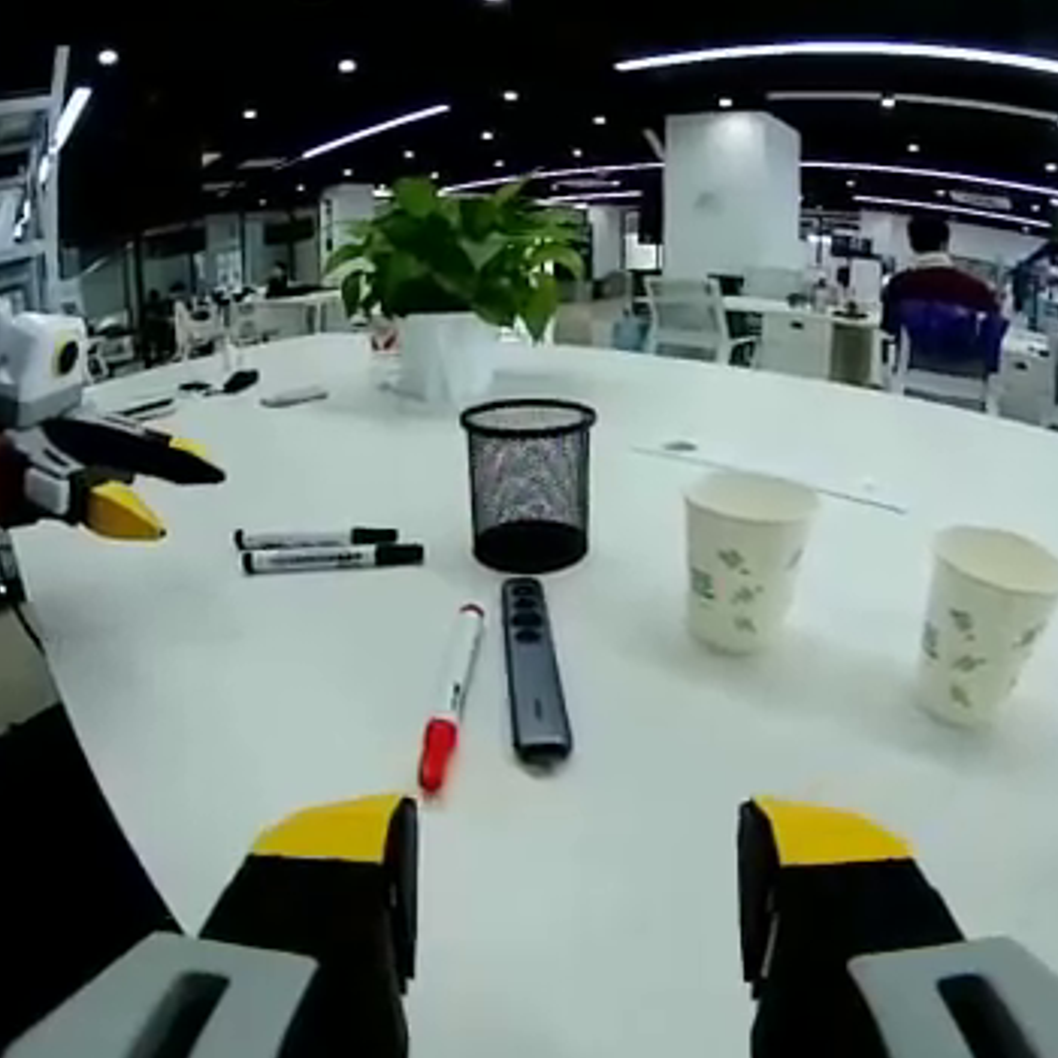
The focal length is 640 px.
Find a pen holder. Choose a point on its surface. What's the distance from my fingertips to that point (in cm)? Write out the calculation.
Where the fingertips would meet: at (609, 776), depth ≈ 12.8 cm
Pen holder: at (524, 442), depth ≈ 38.5 cm
Forward = object depth - fingertip depth = 38.5 - 12.8 = 25.7 cm
Right of the fingertips ≈ -3.1 cm
Down from the fingertips ≈ -10.0 cm
Total distance = √(forward² + right² + down²) = √(25.7² + (-3.1)² + (-10.0)²) = 27.8 cm
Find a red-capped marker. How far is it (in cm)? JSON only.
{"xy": [442, 730], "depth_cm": 25.7}
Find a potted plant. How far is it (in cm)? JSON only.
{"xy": [470, 264], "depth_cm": 79.8}
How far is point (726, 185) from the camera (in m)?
4.81
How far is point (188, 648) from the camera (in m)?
0.33
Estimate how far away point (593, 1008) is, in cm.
15.3
